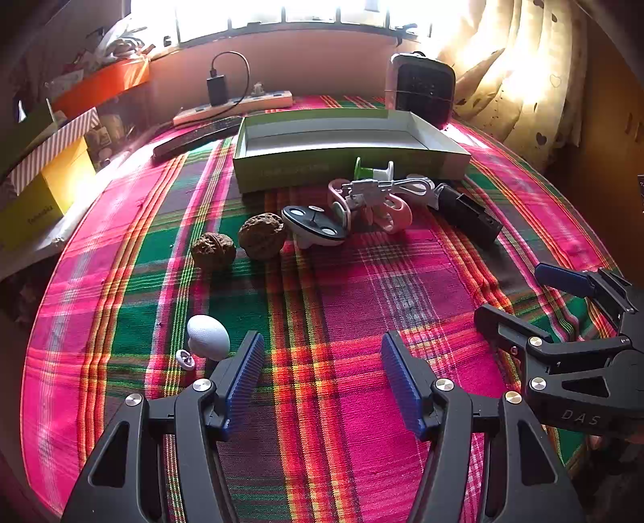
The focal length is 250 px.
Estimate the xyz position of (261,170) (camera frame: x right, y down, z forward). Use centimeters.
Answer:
(-5.0, -8.6, 19.0)

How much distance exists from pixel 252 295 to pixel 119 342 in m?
0.099

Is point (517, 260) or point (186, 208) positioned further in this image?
point (186, 208)

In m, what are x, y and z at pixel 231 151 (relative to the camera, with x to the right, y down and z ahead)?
(-0.115, -0.156, 0.274)

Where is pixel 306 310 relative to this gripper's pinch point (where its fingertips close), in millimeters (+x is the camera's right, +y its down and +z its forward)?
(-9, -14, 6)

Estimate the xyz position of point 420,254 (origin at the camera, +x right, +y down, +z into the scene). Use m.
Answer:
(0.069, -0.013, 0.164)

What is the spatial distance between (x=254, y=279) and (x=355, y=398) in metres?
0.091

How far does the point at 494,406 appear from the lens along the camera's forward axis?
6.1cm

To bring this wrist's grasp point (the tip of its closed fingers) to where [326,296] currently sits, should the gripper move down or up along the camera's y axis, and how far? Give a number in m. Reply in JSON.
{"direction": "up", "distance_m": 0.021}

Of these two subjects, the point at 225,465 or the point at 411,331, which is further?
the point at 411,331

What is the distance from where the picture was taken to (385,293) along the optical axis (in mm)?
144

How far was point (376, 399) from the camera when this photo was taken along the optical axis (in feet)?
0.346

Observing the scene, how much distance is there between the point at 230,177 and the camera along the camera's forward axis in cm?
22.8

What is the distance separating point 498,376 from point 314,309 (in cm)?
11.6

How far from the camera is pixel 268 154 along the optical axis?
0.180 m

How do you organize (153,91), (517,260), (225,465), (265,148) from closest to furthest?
(225,465), (517,260), (265,148), (153,91)

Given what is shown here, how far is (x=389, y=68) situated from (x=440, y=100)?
95mm

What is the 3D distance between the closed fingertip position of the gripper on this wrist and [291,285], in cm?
3.7

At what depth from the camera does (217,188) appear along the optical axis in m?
0.217

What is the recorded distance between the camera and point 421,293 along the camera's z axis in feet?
0.472

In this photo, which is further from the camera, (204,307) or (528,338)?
(204,307)

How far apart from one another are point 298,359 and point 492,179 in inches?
12.41

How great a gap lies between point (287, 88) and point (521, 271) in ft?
2.119

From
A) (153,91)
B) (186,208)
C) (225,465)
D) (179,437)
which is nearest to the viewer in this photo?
(179,437)

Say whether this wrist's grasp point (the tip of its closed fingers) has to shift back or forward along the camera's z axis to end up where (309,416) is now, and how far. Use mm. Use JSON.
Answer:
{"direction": "back", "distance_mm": 30}

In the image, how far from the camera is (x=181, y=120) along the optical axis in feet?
1.239

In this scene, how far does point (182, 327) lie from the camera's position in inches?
5.01
